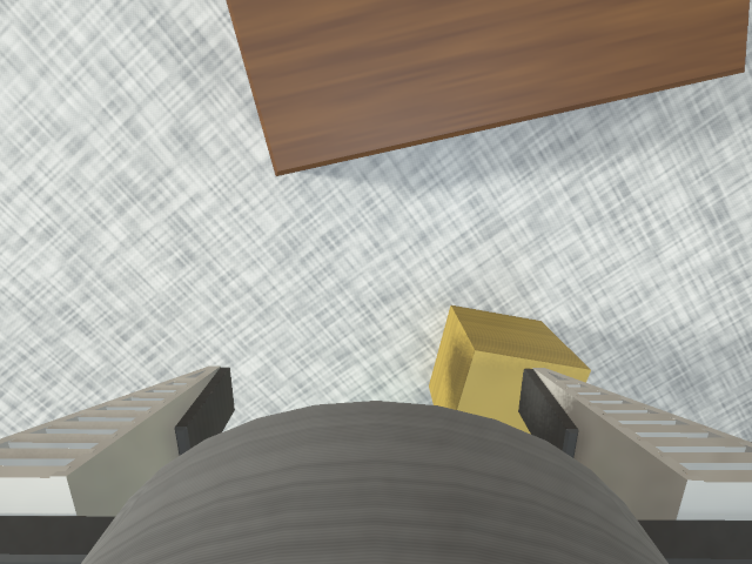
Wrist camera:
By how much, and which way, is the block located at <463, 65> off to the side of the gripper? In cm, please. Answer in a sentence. To line the gripper up with the block located at <463, 65>, it needs to move 2.2 centimetres to the right.
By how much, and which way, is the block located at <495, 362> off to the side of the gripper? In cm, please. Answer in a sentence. To line the gripper up with the block located at <495, 362>, it needs to move 3.6 centimetres to the right.
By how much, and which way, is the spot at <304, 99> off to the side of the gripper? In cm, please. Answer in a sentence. To line the gripper up with the spot at <304, 99>, it needs to move 1.8 centimetres to the left.
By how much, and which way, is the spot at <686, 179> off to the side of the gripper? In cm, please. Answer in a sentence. To line the gripper up with the spot at <686, 179>, it needs to move 10.9 centimetres to the right.
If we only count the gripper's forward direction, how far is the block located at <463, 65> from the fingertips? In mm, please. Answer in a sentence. Projected onto the approach axis, the distance from the fingertips to the block located at <463, 65> comes to 25 millimetres.
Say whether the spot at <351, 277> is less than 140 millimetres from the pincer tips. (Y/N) Y
